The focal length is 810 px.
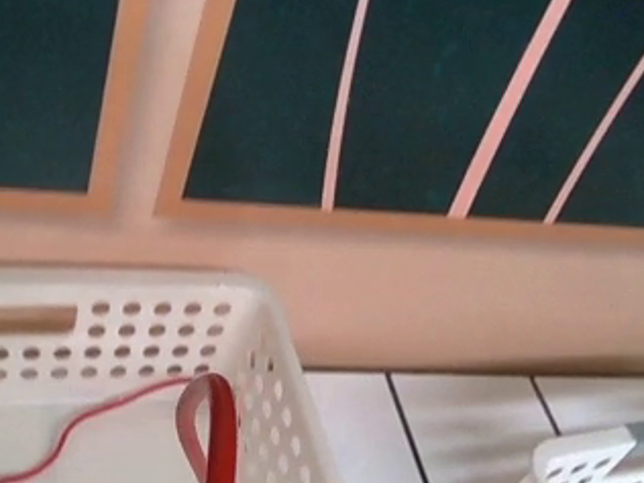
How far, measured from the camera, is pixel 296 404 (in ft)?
1.148

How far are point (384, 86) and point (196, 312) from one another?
133 millimetres

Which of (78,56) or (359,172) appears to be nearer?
(78,56)

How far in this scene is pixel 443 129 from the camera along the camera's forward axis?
38.2 cm

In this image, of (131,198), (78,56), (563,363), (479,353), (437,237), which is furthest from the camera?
(563,363)

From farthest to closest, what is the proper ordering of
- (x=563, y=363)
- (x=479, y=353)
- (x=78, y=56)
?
(x=563, y=363) → (x=479, y=353) → (x=78, y=56)

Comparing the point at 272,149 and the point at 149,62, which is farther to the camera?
the point at 272,149

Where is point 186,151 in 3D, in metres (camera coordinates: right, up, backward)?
(-0.059, 0.039, -0.350)

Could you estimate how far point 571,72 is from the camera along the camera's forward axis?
38.0 cm

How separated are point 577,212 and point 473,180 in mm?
72

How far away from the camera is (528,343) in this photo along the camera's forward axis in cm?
52.8

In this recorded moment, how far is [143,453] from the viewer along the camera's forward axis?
38.6cm

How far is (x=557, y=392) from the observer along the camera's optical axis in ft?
1.720

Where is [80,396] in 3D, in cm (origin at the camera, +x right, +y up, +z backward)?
(-12.1, -7.8, -39.0)

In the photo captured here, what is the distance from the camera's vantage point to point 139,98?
32.4cm

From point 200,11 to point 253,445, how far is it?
0.202m

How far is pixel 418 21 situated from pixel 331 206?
0.098 metres

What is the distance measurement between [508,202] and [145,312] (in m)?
0.191

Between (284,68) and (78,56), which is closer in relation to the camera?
(78,56)

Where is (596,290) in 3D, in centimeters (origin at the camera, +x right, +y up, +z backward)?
(15.9, -3.0, -50.5)

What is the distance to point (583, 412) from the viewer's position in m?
0.520

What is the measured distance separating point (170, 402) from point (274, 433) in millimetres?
72

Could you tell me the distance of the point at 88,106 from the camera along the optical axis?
0.320 metres
